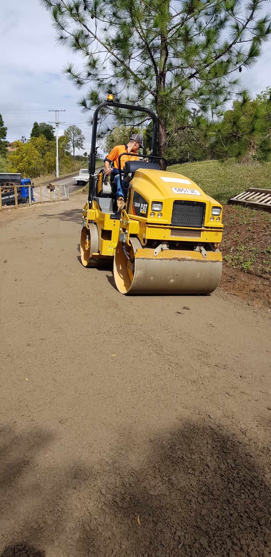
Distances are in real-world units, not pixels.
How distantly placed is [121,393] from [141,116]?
842 centimetres

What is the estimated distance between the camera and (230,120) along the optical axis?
873 cm

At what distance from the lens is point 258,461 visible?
8.68 ft

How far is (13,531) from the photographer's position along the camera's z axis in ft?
6.91

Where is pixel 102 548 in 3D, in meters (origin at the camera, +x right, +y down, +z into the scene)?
(-0.17, 1.36, 2.03)

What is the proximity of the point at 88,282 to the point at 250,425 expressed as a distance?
4263 millimetres

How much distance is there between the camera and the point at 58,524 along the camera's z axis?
214cm

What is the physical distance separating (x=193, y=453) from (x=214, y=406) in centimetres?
64

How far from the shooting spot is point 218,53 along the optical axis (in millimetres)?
8844

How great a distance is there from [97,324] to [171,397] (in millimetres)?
1738

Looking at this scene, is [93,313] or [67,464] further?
[93,313]

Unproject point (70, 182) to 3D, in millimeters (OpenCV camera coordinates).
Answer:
(-8451, -12484, 52656)

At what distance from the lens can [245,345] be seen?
4.47 meters

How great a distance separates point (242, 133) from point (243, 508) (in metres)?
8.02

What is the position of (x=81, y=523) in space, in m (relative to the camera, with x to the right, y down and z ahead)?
(-0.29, 1.31, 2.16)

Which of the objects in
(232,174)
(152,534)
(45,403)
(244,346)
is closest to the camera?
(152,534)

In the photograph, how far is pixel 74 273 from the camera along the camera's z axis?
7.48 m

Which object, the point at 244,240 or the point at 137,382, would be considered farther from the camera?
the point at 244,240

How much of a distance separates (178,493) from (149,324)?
2.63 metres

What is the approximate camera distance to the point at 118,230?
6820mm

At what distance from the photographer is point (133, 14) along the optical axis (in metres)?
8.24

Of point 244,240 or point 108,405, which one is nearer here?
point 108,405

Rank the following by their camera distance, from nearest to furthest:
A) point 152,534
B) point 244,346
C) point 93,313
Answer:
point 152,534
point 244,346
point 93,313
